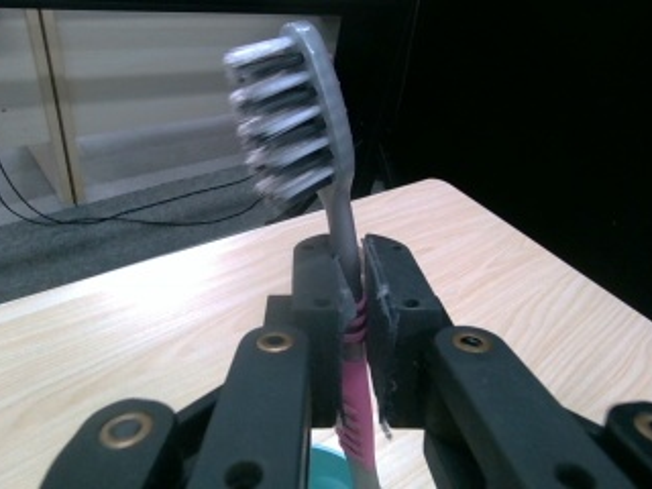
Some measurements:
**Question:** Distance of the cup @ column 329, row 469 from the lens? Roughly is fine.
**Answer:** 22 cm.

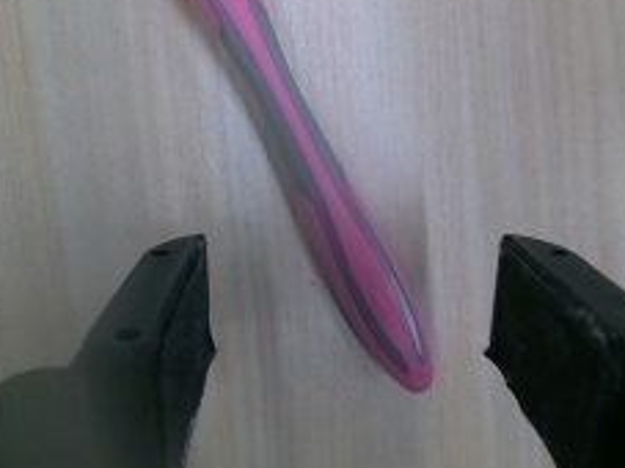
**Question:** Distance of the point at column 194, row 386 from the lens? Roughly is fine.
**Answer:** 8 cm.

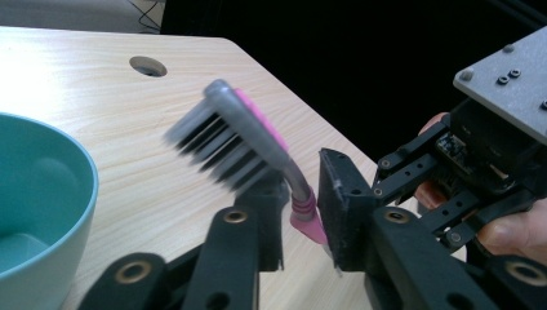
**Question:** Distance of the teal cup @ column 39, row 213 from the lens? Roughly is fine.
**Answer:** 17 cm.

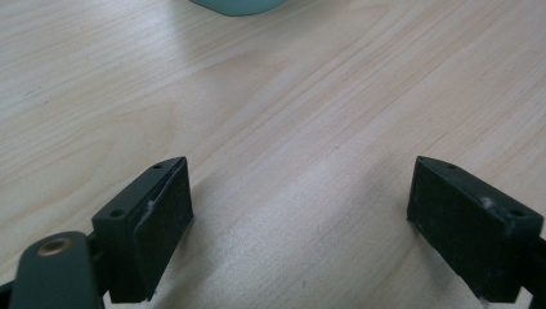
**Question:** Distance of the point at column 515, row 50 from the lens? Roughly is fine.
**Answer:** 14 cm.

